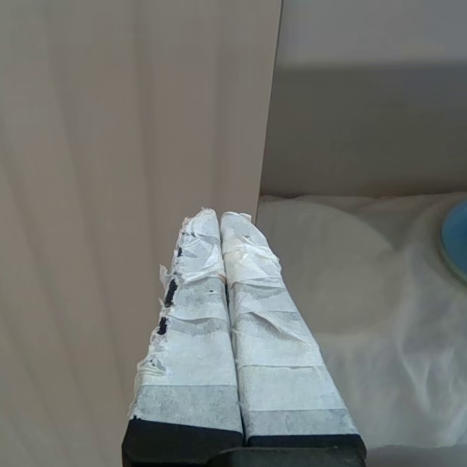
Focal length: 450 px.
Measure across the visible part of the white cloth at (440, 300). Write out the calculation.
Physical size ≈ 36.9 cm
Edges: (440, 195), (440, 446)
Size in pixels = 446 − 195 = 251 px
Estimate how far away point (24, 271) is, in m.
0.356
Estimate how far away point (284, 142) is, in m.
0.699
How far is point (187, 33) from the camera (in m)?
0.243
